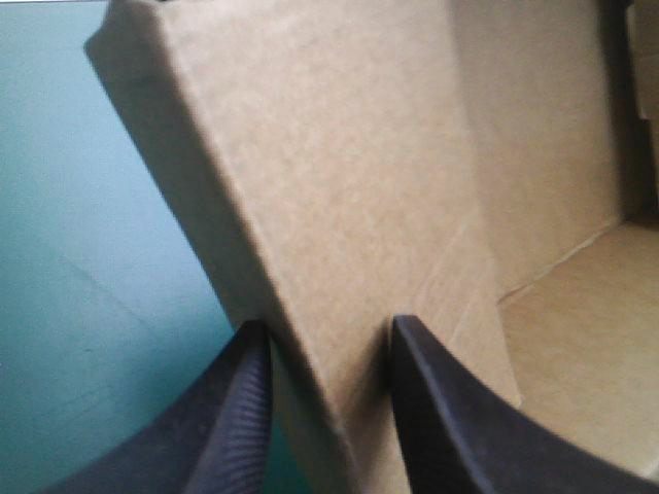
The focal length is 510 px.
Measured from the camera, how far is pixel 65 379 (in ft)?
1.056

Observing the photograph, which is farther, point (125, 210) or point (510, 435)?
point (125, 210)

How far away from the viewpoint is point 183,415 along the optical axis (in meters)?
0.078

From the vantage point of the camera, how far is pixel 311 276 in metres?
0.107

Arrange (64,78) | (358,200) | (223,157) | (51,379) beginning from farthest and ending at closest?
(64,78), (51,379), (358,200), (223,157)

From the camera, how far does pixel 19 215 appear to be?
35.9 cm

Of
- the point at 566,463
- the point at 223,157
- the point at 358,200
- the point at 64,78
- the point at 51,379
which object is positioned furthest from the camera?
the point at 64,78

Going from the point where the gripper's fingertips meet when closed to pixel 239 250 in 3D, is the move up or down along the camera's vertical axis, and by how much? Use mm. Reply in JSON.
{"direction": "up", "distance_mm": 26}

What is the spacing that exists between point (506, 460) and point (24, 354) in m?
0.336

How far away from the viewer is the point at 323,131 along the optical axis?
109 millimetres

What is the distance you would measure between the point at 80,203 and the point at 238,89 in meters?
0.330

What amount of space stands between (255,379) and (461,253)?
0.087 m

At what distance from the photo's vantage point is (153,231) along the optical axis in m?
0.386

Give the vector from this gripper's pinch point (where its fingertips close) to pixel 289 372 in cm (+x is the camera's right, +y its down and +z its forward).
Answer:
(-1.0, 0.4, 0.1)

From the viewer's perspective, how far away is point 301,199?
10.4 centimetres

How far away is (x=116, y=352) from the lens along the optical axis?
13.35 inches

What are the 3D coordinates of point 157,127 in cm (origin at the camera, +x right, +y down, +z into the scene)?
(-3.5, -2.0, 10.6)

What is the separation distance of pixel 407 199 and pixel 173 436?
8.4 cm

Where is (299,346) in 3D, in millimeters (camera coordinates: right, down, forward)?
(-6, 26, 106)

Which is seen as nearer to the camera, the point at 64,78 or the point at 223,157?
the point at 223,157

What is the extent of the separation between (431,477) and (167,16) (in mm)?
85

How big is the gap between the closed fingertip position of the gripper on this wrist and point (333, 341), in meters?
0.010

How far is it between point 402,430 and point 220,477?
0.050 metres

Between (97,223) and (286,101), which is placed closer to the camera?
(286,101)

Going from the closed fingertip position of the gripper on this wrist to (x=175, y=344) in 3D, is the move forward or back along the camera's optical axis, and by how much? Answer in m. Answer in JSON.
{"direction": "forward", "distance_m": 0.233}

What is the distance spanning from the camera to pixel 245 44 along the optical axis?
9.3 cm

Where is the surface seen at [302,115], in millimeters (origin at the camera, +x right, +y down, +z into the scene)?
(-5, -22, 104)
